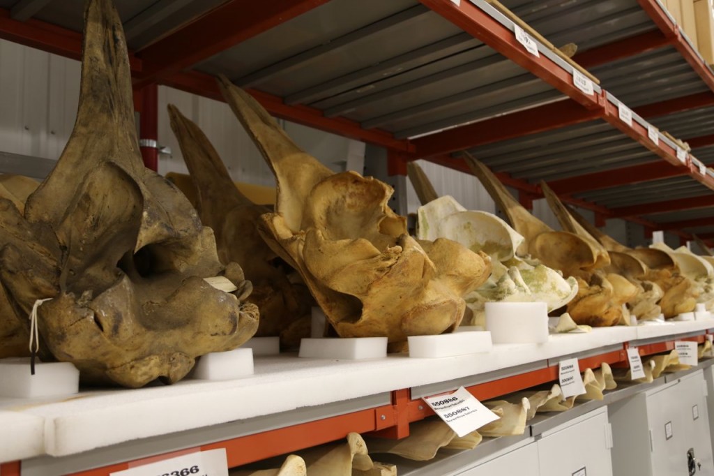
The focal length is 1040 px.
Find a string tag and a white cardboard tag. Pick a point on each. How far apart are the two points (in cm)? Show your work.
String tag: at (35, 333), depth ≈ 161.7 cm
White cardboard tag: at (461, 411), depth ≈ 212.6 cm
Gap in the image plane ≈ 74.0 cm
Depth gap = 212.6 − 161.7 = 50.9 cm
Straight-line distance = √(gap in the image plane² + depth gap²) = √(74.0² + 50.9²) = 89.8 cm
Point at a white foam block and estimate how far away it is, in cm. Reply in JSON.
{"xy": [344, 348], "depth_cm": 212.9}
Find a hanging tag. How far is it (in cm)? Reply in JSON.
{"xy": [183, 465], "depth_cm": 159.3}
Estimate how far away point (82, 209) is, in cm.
176.0
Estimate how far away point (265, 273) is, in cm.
236.8
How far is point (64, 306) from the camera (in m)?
1.603
